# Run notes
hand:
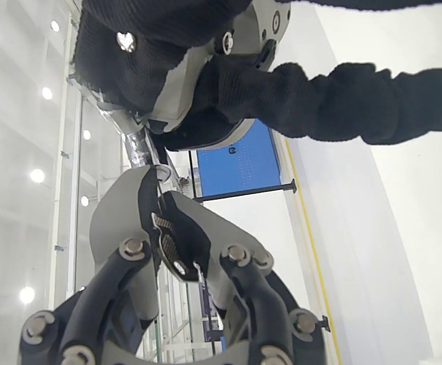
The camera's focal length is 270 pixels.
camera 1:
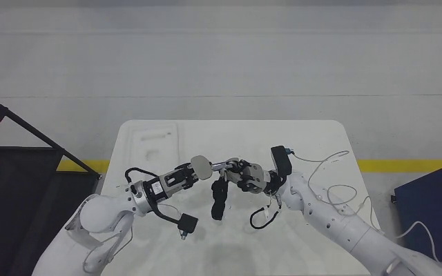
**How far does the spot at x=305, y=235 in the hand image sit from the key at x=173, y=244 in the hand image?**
The vector from the key at x=173, y=244 in the hand image to the spot at x=305, y=235 in the hand image has a length of 303.1 cm.

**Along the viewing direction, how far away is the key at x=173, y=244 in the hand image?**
The estimated depth of the key at x=173, y=244 in the hand image from the camera is 11.2 cm.

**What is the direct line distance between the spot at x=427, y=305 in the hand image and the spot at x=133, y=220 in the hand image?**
Between the spot at x=427, y=305 in the hand image and the spot at x=133, y=220 in the hand image, the distance is 48.5 cm.

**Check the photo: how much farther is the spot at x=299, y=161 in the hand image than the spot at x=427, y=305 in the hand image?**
The depth offset of the spot at x=299, y=161 in the hand image relative to the spot at x=427, y=305 in the hand image is 247.9 cm.

